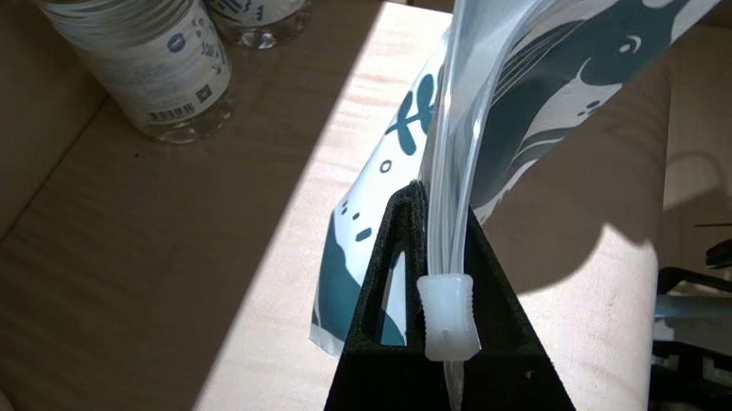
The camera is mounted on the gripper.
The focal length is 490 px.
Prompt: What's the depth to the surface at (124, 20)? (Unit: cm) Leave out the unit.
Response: 22.0

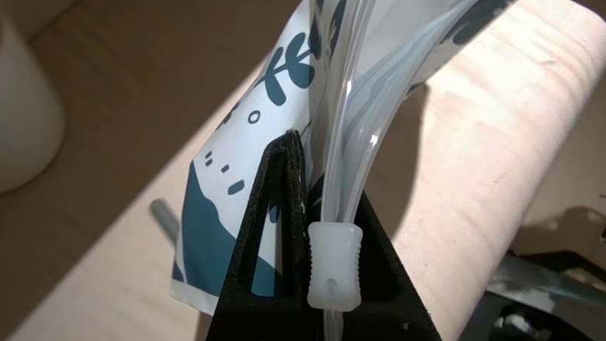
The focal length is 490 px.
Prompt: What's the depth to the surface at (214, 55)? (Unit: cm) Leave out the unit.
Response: 34.9

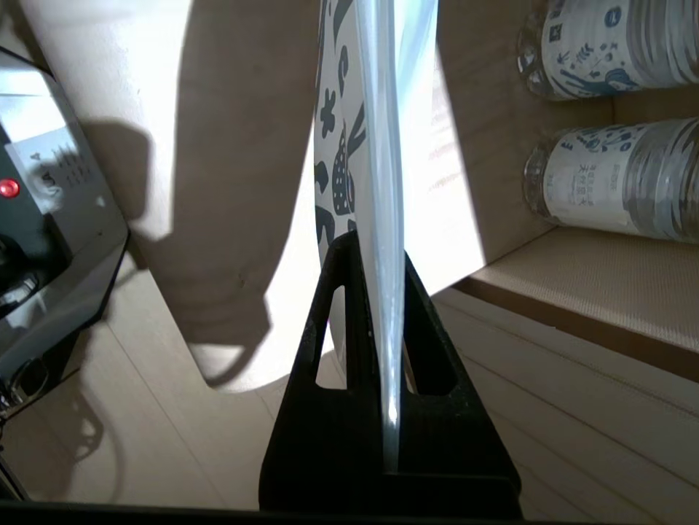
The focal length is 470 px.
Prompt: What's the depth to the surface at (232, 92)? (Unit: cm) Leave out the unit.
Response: 24.3

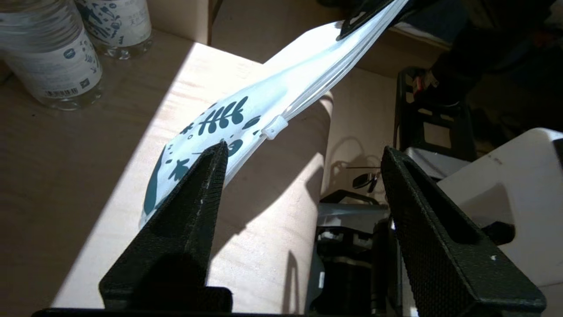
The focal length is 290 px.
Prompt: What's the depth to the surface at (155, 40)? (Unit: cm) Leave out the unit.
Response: 36.5

